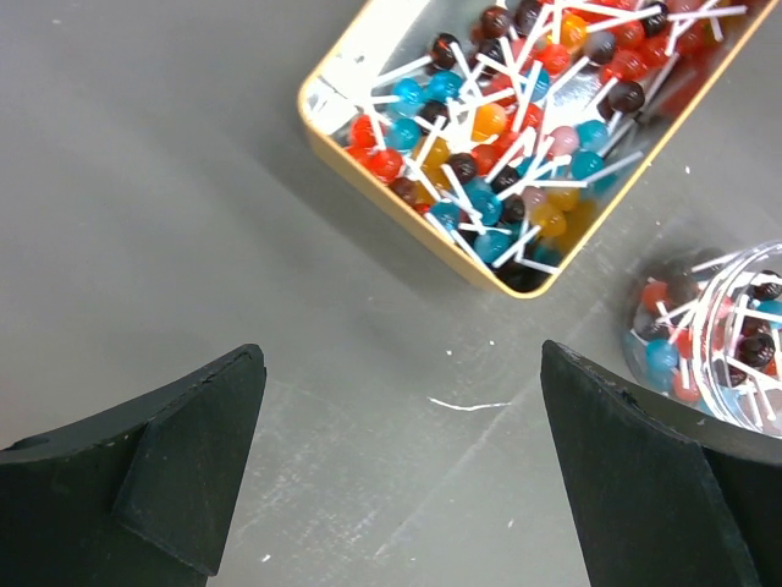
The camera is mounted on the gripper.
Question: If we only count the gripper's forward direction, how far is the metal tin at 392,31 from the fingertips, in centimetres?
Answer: 14.5 centimetres

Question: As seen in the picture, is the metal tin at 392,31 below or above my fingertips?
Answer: above

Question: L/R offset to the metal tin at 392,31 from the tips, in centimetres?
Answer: left 0.4 centimetres

